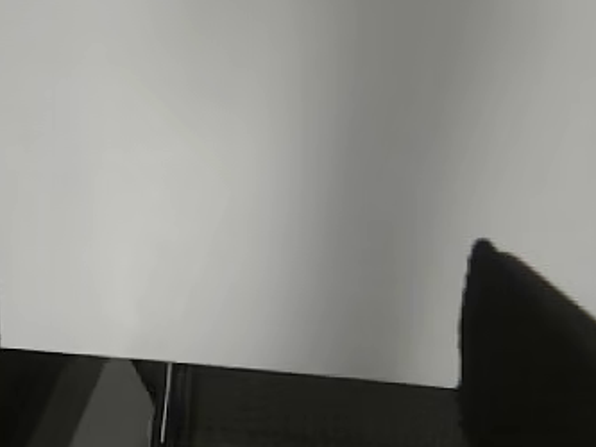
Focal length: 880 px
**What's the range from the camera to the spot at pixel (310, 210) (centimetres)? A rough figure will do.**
Approximately 34 centimetres

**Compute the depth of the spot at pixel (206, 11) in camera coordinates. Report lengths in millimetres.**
Approximately 318 millimetres

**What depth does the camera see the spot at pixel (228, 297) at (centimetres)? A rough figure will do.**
Approximately 34 centimetres

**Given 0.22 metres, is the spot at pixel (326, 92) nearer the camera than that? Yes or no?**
No

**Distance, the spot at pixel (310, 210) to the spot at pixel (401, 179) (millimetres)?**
Approximately 36 millimetres

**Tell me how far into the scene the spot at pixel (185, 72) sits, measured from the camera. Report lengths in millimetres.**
Approximately 322 millimetres

